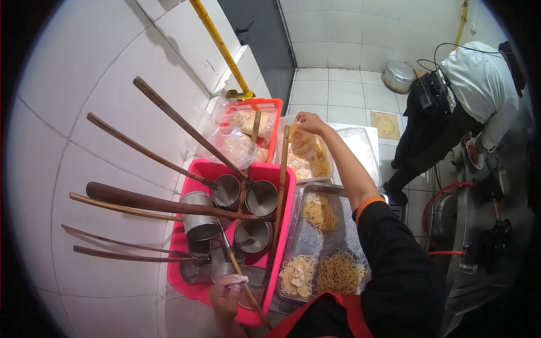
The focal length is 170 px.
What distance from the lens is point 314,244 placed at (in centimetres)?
49.2

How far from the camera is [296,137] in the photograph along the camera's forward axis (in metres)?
0.590

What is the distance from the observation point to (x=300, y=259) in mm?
470

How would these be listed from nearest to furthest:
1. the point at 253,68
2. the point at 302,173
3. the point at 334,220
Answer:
1. the point at 334,220
2. the point at 302,173
3. the point at 253,68

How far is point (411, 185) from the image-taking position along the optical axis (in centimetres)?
107.6

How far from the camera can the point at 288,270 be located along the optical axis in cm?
44.6

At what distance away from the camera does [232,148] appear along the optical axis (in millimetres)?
464

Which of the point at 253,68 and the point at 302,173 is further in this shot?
the point at 253,68

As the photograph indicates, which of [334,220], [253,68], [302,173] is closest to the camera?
[334,220]

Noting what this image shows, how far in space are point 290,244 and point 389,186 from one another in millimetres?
1025

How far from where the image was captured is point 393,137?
1.245 metres

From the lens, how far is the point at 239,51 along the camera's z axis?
69.7 centimetres

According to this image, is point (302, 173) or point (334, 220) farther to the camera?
point (302, 173)

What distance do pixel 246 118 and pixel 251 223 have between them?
1.236ft

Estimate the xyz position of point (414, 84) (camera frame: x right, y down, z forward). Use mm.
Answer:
(585, -346, 470)

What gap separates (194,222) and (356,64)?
2.071 m

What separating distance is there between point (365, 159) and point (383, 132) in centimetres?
108.5

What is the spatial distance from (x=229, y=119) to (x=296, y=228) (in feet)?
1.513

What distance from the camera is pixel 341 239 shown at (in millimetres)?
478

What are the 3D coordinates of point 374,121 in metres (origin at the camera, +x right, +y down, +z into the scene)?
(0.941, -0.436, 1.372)

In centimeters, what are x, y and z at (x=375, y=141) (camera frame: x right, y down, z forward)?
(36.7, -9.5, 53.9)

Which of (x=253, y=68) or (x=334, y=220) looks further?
(x=253, y=68)

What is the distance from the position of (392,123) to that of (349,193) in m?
1.411
